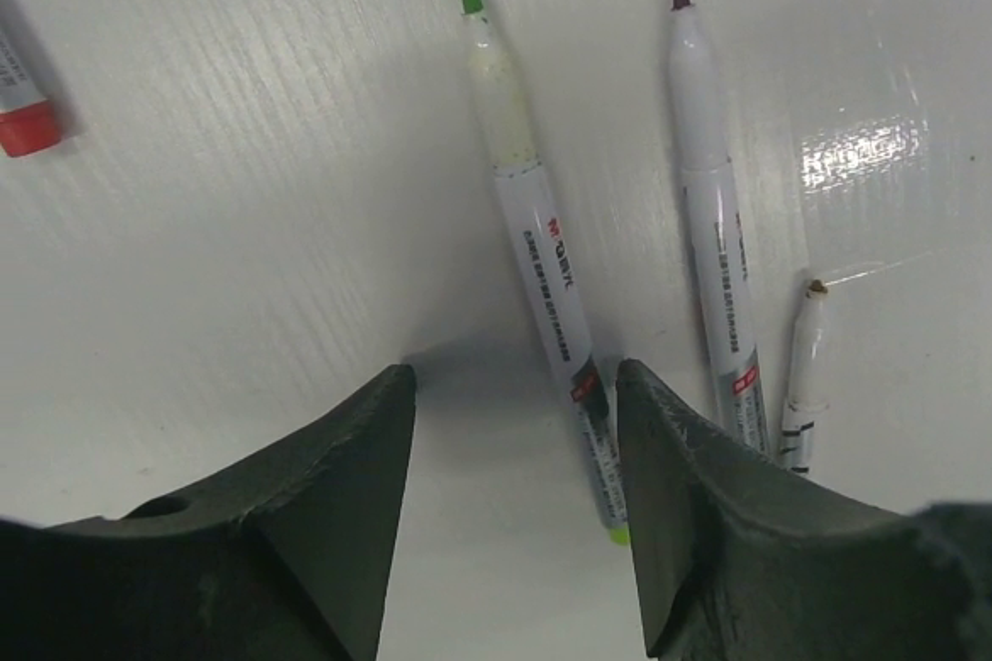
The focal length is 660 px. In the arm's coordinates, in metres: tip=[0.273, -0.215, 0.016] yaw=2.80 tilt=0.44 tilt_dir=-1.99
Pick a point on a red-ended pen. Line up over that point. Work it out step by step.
Red-ended pen: pixel (27, 122)
Where the gripper would land: (514, 370)
Gap right in the picture ~ -0.086 m
Gap up in the picture ~ 0.057 m
Picture right, in the arm's axes = (cos(yaw), sin(yaw)) = (cos(2.80), sin(2.80)) = (-0.942, 0.335)
Picture up, in the arm's axes = (-sin(yaw), cos(yaw)) = (-0.335, -0.942)
Move = gap right * picture right + gap up * picture up = -0.086 * (-0.942, 0.335) + 0.057 * (-0.335, -0.942) = (0.062, -0.083) m
Goal = tip + move = (0.273, -0.215) + (0.062, -0.083) = (0.335, -0.298) m
Length of the move = sqrt(0.062**2 + (-0.083)**2) = 0.104 m
Already lined up (within 0.02 m)? 0.104 >= 0.02, so no
